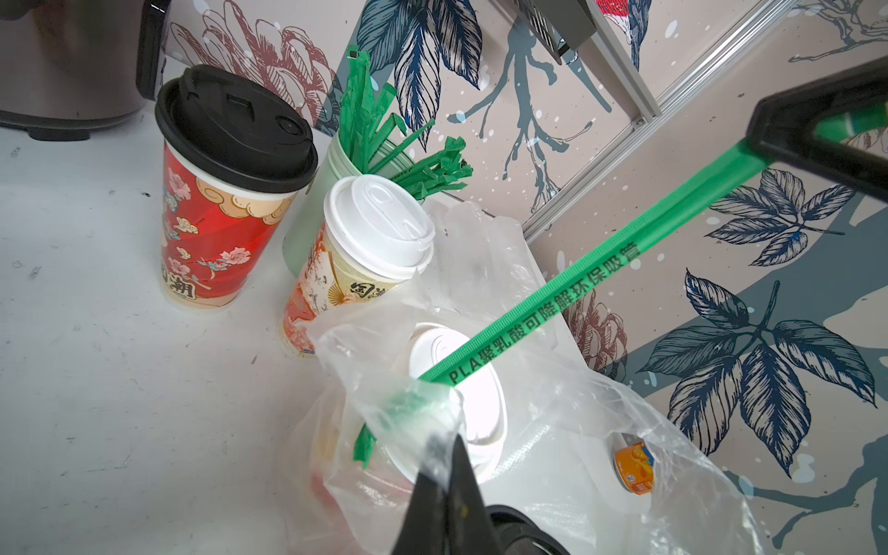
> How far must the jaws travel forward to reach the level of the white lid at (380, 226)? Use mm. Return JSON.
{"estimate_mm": 141}
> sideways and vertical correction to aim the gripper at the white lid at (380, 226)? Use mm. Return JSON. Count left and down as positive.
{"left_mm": 42, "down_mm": -18}
